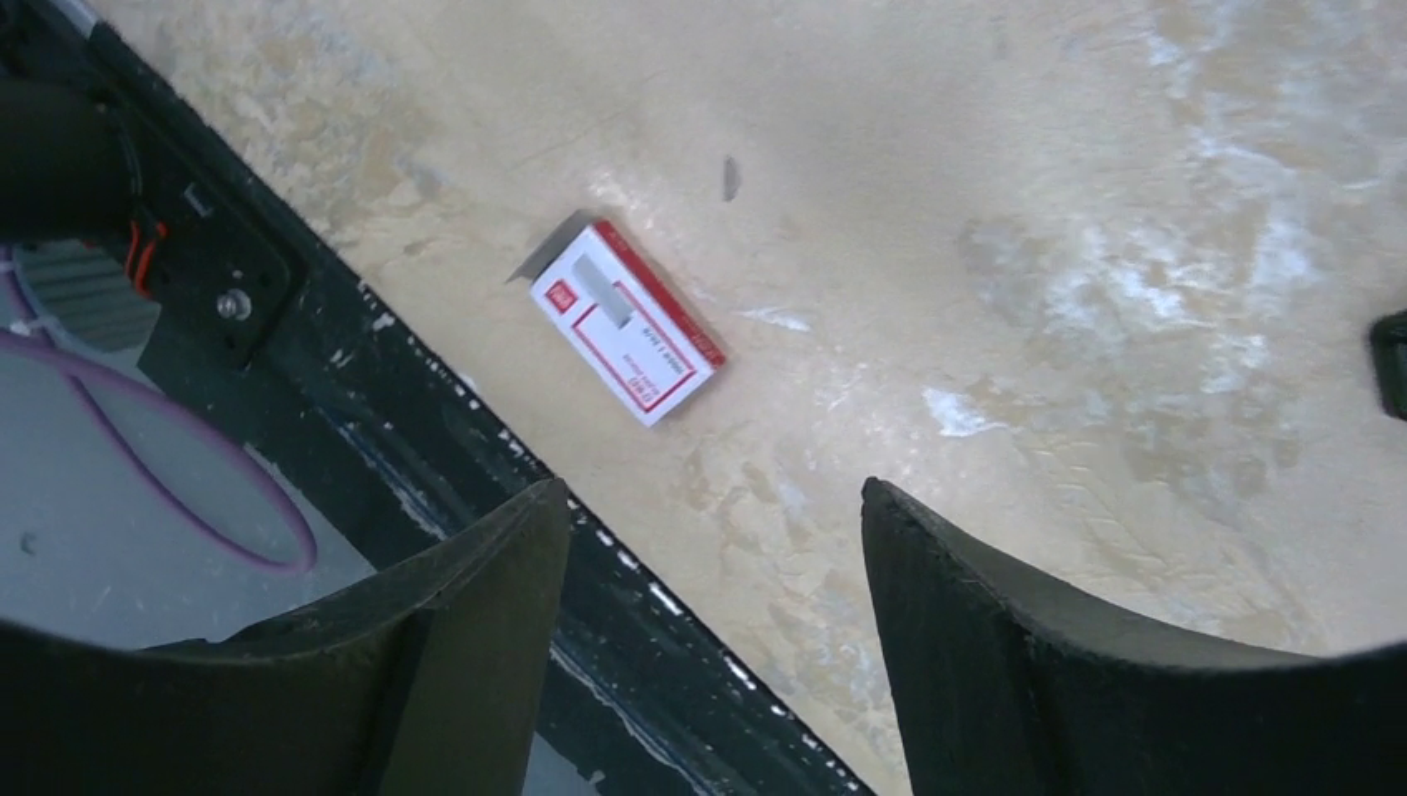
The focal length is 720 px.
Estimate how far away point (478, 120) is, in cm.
26.5
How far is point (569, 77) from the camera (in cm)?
25.0
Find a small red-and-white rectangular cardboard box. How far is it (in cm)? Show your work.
Pixel: (608, 302)
Opposite edges: (551, 235), (687, 396)
Size in pixels = √((687 - 551)² + (396 - 235)²) = 211 px
Actual size ≈ 8.1 cm
Distance from the camera = focal length · actual size / size in pixels = 720 · 8.1 / 211 = 27.6 cm
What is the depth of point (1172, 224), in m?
0.21
